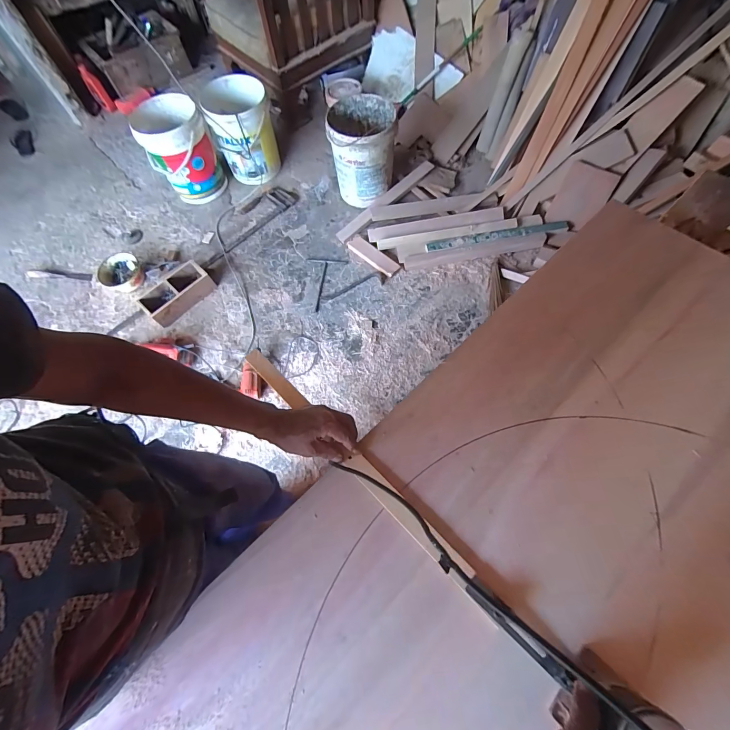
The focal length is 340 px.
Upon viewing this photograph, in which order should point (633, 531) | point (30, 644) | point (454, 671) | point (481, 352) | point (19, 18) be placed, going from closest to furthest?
1. point (30, 644)
2. point (454, 671)
3. point (633, 531)
4. point (481, 352)
5. point (19, 18)

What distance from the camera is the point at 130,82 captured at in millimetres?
1967

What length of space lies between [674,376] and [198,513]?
0.776 m

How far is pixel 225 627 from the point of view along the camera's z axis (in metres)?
0.463

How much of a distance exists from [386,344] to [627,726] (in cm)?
119.8

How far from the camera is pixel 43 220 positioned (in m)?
1.735

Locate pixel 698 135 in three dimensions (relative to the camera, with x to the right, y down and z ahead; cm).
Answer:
(148.1, -102.0, 152.9)

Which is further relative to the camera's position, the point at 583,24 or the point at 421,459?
the point at 583,24

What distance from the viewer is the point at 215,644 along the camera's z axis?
17.92 inches

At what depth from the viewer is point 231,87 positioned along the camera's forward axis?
159.8 cm

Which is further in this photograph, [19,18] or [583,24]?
[19,18]

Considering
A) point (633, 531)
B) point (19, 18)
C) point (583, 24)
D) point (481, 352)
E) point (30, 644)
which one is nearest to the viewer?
point (30, 644)

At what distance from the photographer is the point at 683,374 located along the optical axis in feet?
1.914

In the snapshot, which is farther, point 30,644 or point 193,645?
point 193,645

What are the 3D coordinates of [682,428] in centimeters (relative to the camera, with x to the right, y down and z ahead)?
(50.0, 10.0, 54.1)

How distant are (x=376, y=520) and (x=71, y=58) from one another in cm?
279.1

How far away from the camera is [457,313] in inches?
59.03

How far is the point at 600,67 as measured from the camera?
142.1 cm

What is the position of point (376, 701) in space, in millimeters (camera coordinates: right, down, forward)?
(14, 419, 428)

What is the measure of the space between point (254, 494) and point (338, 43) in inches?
91.26

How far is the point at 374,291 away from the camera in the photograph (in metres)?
1.549

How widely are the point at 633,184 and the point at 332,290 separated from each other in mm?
1408

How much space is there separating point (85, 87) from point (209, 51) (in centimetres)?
73.4
